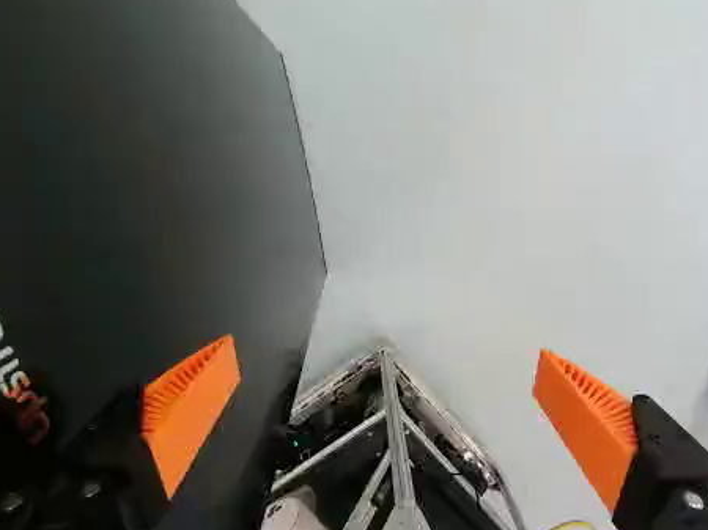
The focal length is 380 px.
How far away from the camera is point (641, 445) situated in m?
0.109

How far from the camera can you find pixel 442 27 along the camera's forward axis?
76.7 cm

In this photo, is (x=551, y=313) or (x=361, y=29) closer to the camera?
(x=361, y=29)

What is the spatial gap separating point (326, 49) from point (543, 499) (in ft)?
4.616

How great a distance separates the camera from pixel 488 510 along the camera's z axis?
2.377 ft

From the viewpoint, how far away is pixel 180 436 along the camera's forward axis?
0.135 m

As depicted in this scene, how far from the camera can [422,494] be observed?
2.060 feet

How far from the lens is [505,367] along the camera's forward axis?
3.256ft

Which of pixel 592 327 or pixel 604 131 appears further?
pixel 592 327

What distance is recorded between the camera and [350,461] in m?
0.696

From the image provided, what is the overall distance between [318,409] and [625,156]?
37.85 inches

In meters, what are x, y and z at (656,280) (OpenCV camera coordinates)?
(0.799, 0.042, 0.920)

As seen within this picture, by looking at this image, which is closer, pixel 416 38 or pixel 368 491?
pixel 368 491

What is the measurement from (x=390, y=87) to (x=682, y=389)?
118.3 cm

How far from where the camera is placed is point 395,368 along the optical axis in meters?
0.903

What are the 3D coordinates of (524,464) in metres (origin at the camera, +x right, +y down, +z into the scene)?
(0.521, 0.614, 1.091)

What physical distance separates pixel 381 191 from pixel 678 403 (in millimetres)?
1101
